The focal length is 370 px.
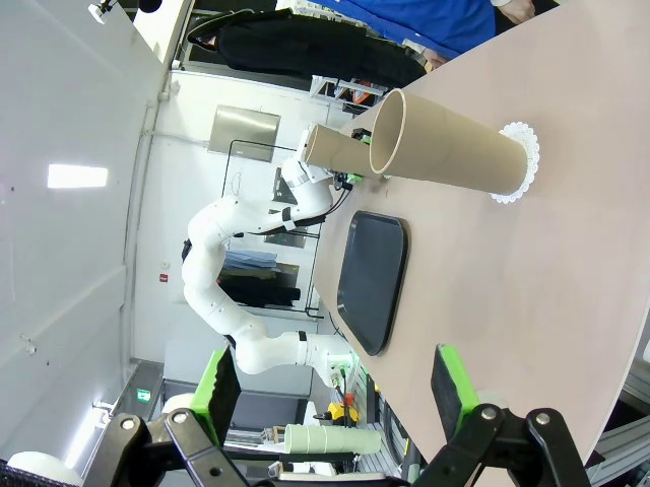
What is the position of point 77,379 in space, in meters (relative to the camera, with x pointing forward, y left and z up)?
(2.879, 2.497, -1.262)

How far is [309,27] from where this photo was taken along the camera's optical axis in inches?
83.27

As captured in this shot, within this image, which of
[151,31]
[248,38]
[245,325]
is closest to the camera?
[245,325]

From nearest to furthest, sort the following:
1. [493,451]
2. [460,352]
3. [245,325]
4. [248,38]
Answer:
[493,451] → [460,352] → [245,325] → [248,38]

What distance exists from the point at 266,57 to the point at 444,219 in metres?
2.262

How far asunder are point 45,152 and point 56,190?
37.7 centimetres

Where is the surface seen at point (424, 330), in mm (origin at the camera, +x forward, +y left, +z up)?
(530, -138, -117)

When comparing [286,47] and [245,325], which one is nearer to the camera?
[245,325]

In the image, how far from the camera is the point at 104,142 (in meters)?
3.046

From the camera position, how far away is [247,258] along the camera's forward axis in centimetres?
467.2

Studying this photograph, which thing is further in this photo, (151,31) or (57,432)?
(151,31)

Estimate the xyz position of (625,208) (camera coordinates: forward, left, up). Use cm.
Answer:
(22.9, -23.7, 3.5)

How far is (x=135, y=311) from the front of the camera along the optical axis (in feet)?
15.376

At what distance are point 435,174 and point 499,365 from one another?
8.45 inches

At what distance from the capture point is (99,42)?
91.44 inches

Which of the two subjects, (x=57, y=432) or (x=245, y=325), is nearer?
(x=245, y=325)

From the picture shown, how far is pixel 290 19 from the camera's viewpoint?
6.851 feet

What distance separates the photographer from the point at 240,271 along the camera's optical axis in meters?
4.613

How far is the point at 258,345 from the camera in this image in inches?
43.83

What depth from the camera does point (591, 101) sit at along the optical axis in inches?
10.37

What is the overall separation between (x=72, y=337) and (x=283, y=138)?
11.747 feet

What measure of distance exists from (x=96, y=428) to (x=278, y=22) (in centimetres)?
413.5

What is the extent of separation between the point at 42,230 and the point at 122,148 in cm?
182.9
